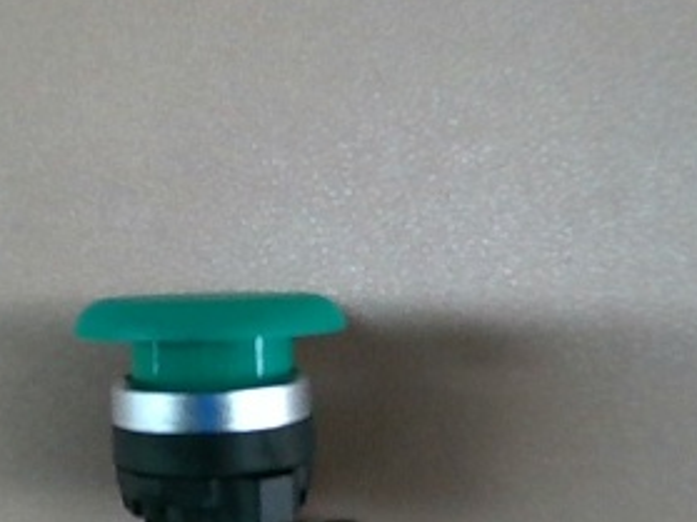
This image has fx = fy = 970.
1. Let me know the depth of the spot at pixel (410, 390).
roughly 6.2 inches
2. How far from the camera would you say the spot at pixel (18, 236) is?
roughly 6.3 inches
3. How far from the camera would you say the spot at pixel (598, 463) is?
roughly 6.1 inches
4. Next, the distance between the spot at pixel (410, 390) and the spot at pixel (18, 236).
roughly 2.8 inches
